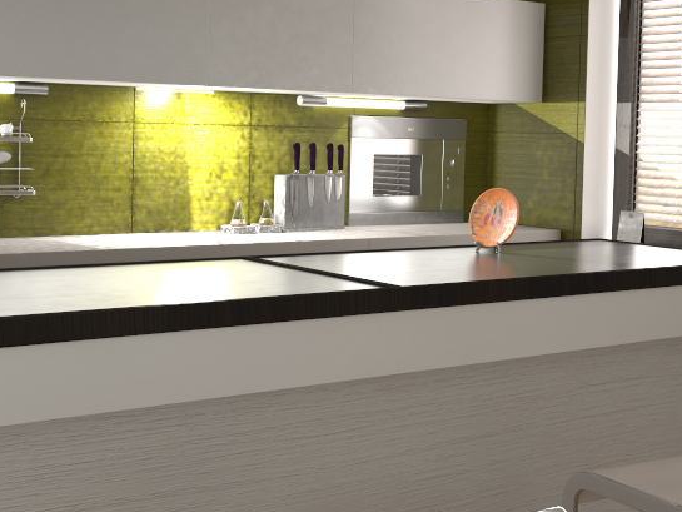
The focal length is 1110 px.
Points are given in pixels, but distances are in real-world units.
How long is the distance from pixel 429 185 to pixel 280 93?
0.92m

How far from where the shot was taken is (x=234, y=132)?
14.2 ft

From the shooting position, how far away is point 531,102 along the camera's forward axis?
4851 mm

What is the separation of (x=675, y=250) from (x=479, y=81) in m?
1.36

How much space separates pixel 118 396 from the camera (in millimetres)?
2104

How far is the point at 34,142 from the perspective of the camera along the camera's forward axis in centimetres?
382

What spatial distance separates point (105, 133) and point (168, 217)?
413mm

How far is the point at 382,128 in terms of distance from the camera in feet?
15.6

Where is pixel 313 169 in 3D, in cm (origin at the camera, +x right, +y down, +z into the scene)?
(-11, -34, 439)

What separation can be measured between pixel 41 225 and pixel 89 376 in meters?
1.94

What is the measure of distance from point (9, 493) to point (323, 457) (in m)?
0.78

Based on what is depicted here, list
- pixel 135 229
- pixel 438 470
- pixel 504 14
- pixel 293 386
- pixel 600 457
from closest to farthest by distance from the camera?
pixel 293 386, pixel 438 470, pixel 600 457, pixel 135 229, pixel 504 14

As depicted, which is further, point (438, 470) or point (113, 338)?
point (438, 470)

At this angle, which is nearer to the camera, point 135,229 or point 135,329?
point 135,329

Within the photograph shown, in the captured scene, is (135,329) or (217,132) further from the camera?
(217,132)

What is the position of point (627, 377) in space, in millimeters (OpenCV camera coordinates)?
(836, 352, 3364)

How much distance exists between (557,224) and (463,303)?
2361mm

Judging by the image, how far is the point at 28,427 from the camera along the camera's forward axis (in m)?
2.22

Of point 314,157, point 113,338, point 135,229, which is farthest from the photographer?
point 314,157

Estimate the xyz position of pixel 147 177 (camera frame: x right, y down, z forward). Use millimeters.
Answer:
(-727, -295, 4114)

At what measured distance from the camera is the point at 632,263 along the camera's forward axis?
3.19 meters

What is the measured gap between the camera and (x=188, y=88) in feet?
13.3

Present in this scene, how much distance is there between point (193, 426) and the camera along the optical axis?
2457mm
